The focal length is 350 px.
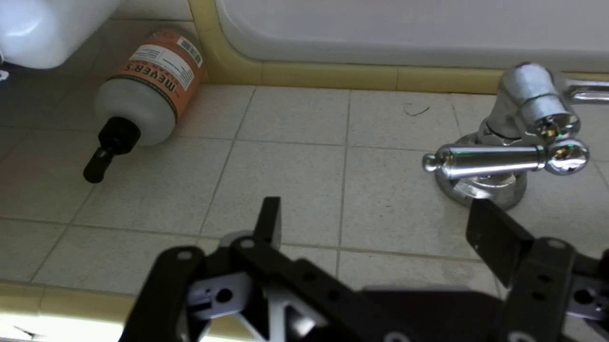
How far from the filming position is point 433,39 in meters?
0.38

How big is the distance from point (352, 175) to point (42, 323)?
0.25 metres

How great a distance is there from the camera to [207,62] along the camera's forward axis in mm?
388

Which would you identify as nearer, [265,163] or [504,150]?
[504,150]

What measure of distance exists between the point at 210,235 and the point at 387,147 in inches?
6.96

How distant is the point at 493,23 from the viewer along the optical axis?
1.214ft

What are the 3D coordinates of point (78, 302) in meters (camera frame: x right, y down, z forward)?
(-0.154, 0.088, 0.236)

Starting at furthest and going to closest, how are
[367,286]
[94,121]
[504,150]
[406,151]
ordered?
[94,121], [406,151], [367,286], [504,150]

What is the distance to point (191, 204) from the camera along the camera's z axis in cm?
29.1

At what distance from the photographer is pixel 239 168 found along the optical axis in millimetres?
317

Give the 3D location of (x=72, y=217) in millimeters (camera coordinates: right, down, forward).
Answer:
(-192, 37, 286)

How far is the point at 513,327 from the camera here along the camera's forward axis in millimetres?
72

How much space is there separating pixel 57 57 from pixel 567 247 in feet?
1.07

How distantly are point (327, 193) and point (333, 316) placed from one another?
0.22m

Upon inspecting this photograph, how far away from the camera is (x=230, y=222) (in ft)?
0.91

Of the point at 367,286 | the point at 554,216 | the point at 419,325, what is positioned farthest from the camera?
the point at 554,216

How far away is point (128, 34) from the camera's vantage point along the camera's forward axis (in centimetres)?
37.4

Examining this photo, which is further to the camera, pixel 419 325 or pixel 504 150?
pixel 504 150

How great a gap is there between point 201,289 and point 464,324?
0.07 meters

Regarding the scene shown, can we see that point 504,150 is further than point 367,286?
No

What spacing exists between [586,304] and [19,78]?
1.843ft

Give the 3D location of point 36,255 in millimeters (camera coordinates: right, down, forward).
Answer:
(-204, 63, 263)

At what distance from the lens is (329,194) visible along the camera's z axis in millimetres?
294
